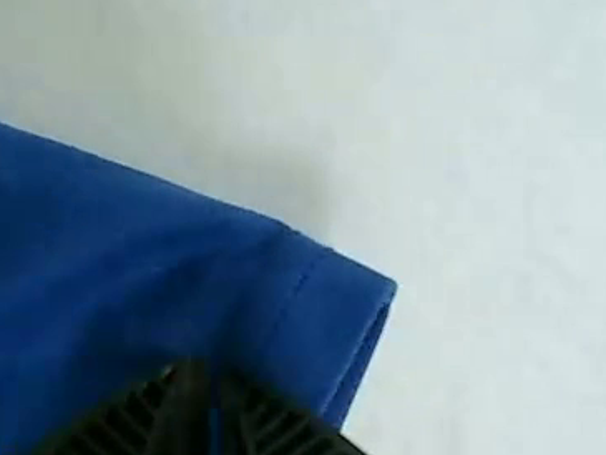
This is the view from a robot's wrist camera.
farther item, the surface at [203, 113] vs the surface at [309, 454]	The surface at [203, 113].
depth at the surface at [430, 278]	16 cm.
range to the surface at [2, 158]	14 cm.
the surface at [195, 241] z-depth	14 cm.
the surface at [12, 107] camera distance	15 cm.
